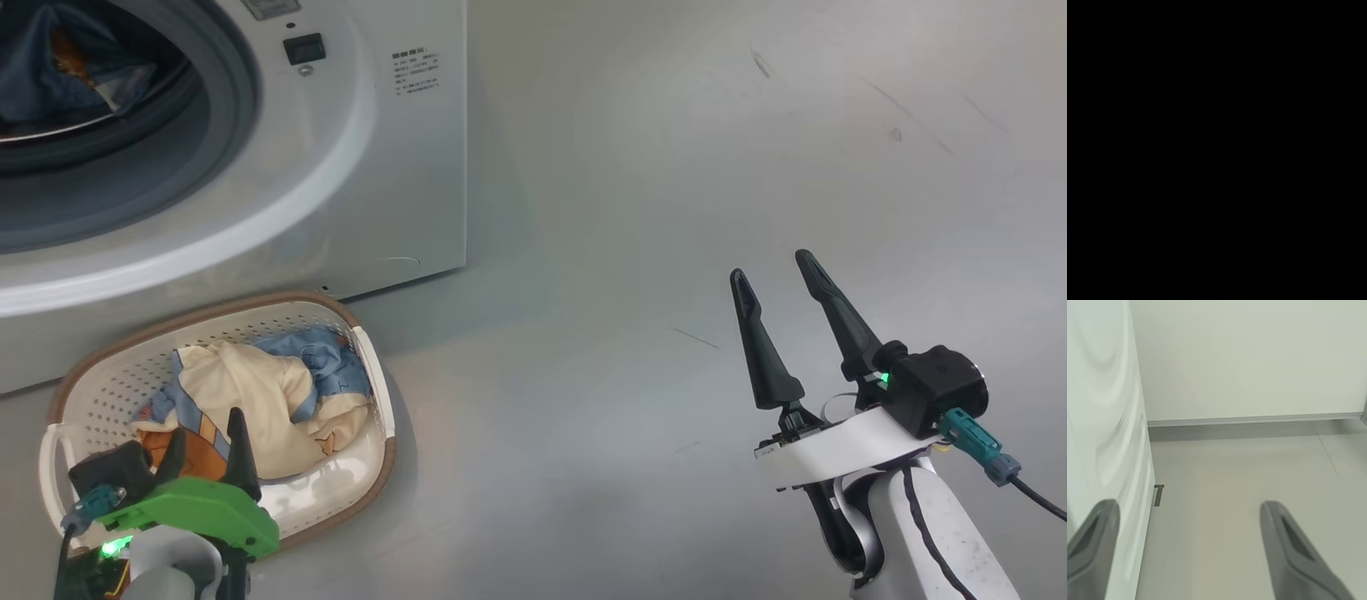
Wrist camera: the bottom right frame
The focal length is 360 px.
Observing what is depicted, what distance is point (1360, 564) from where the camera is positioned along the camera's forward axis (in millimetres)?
654

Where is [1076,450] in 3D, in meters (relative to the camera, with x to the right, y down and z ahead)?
(-0.139, 0.000, 0.343)

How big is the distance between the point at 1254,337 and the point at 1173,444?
360 mm

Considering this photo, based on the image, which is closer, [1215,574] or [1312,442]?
[1215,574]

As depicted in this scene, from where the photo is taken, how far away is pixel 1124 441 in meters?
0.55

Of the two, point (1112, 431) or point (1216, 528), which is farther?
point (1216, 528)

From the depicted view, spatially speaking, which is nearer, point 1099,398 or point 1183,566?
point 1099,398

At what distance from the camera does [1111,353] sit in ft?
1.63

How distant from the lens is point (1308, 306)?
85.1 centimetres

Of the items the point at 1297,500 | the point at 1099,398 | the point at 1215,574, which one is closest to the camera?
the point at 1099,398

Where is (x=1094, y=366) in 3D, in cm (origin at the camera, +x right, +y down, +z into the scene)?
(-14.4, -9.9, 41.7)

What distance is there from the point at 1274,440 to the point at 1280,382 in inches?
6.79

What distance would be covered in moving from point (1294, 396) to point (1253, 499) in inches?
12.20

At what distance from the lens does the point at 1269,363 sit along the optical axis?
2.968 ft

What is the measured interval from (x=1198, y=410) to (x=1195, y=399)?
3.3 cm

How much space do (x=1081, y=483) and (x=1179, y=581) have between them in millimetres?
334

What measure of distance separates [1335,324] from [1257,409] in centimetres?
26.0

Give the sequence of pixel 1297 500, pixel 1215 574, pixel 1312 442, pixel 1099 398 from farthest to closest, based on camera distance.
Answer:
pixel 1312 442 → pixel 1297 500 → pixel 1215 574 → pixel 1099 398

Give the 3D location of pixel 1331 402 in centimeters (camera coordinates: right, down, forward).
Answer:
(29.1, -12.0, 97.5)

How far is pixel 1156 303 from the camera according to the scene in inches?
31.74

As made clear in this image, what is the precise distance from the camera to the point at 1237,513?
2.532 feet

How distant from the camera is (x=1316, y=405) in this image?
0.97 m

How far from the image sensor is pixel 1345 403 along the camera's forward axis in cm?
98.0
